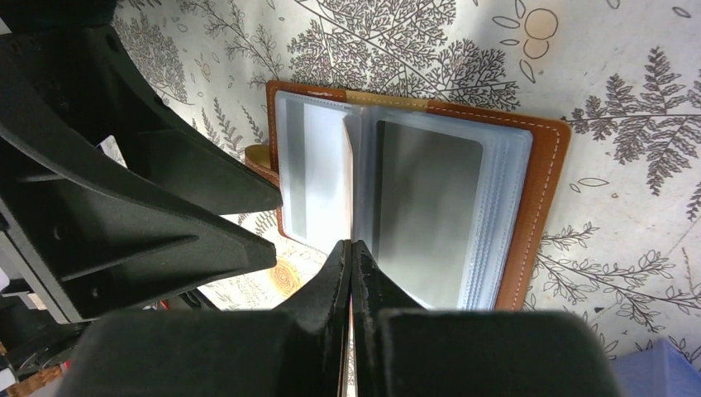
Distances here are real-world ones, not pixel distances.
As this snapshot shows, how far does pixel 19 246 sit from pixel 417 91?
16.0 cm

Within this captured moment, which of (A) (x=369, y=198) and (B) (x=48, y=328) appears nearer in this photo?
(A) (x=369, y=198)

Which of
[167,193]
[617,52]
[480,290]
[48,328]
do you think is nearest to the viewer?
[617,52]

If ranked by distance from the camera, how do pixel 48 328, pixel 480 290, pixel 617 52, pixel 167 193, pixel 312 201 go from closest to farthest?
pixel 617 52, pixel 167 193, pixel 480 290, pixel 312 201, pixel 48 328

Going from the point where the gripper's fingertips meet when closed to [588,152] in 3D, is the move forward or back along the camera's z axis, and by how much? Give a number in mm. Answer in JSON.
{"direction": "back", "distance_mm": 20}

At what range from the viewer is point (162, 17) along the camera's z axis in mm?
246

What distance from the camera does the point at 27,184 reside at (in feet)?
0.387

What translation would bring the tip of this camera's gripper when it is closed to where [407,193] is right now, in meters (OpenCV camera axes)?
(0.027, -0.022, 0.025)

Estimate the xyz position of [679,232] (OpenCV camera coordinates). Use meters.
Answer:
(0.113, 0.010, 0.123)

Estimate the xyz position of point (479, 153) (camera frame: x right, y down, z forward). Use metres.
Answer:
(0.050, -0.020, 0.144)

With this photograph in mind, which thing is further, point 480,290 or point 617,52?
point 480,290

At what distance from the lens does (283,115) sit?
0.199 meters

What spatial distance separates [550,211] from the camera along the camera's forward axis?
0.475 feet

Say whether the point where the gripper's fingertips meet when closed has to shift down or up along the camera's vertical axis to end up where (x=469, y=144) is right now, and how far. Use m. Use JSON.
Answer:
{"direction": "up", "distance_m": 0.042}

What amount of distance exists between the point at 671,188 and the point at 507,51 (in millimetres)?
73

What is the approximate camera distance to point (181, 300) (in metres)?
0.404

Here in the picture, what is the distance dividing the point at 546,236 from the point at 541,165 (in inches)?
1.27

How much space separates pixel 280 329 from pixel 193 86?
0.869 feet

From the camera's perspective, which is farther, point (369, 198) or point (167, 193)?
point (369, 198)

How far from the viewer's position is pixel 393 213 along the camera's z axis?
184 millimetres

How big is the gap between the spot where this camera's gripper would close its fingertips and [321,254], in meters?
0.094

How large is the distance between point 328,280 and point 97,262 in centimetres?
10.0

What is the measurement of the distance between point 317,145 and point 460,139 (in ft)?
0.254

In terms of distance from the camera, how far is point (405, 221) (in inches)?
7.11

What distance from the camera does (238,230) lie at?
0.504 ft

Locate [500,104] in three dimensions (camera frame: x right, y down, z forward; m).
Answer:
(0.058, -0.039, 0.141)

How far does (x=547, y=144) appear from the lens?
5.30 inches
